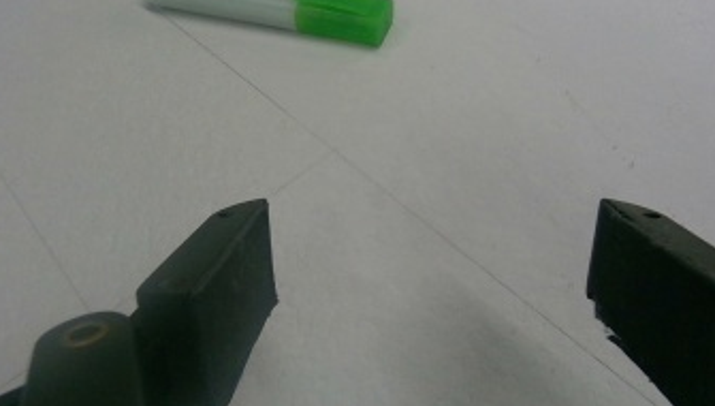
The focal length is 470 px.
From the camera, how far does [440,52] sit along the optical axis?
0.665 ft

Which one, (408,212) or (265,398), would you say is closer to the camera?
(265,398)

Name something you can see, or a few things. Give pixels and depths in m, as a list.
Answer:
- highlighter (267,3): 0.209 m

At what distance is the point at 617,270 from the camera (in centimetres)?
8.6

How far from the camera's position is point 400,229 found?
15.3 centimetres

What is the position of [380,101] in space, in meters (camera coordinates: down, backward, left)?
(-0.041, -0.187, -0.010)

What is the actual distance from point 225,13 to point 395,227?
0.138 m

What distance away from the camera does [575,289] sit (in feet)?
0.448

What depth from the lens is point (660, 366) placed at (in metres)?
0.076

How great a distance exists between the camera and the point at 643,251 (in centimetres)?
7.8

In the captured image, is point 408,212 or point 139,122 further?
point 139,122

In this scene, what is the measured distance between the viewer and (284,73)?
0.200 m

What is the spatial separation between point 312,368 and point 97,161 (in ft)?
0.375

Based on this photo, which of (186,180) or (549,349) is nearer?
(549,349)

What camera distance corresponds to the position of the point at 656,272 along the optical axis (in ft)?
0.247

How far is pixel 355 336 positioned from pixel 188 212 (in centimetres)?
7.2

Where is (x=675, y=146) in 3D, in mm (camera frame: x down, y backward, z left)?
(-21, -166, -120)

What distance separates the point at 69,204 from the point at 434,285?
0.128 m
